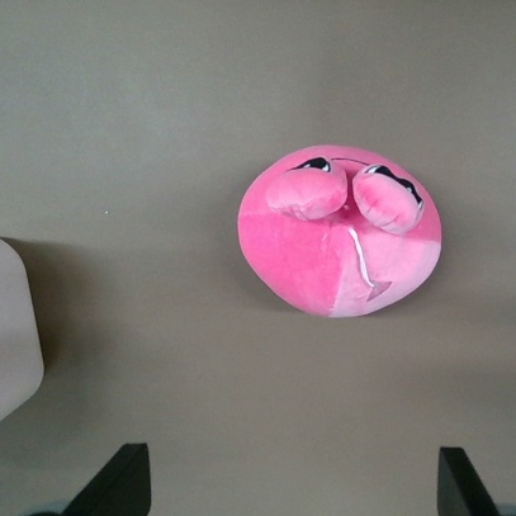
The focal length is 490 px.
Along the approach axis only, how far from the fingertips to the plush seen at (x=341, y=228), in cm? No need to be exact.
23 centimetres
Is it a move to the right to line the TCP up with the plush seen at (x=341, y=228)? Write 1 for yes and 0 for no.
1
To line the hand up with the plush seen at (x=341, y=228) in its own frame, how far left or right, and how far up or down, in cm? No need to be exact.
right: 2 centimetres; up: 7 centimetres
